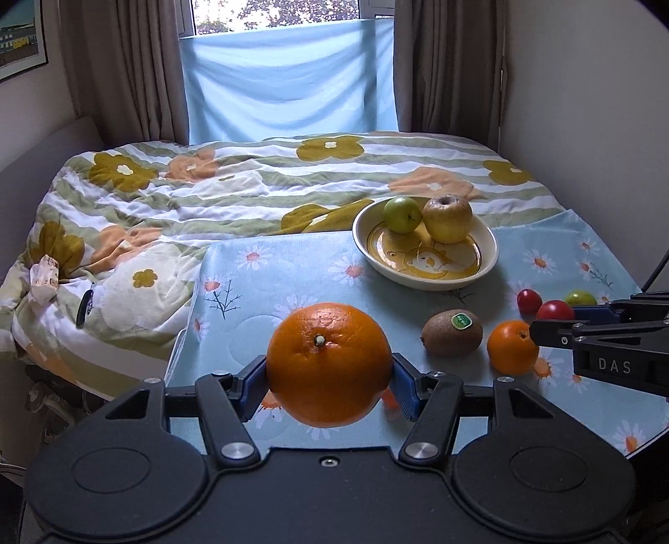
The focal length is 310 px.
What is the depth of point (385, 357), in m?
0.129
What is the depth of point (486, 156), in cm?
114.5
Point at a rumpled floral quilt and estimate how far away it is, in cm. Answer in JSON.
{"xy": [176, 201], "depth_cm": 97.3}
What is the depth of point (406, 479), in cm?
5.3
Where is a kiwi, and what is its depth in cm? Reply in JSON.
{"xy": [452, 333], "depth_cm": 28.7}
